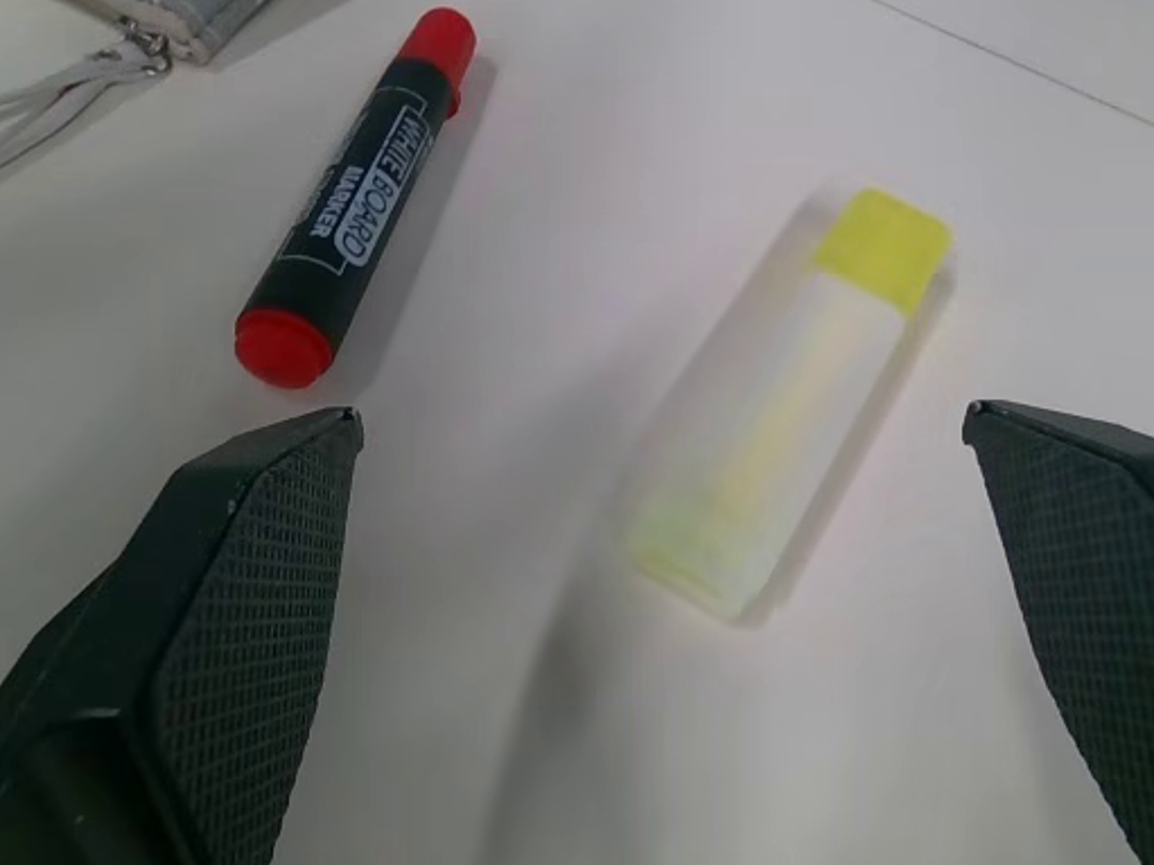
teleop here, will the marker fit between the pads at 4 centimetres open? yes
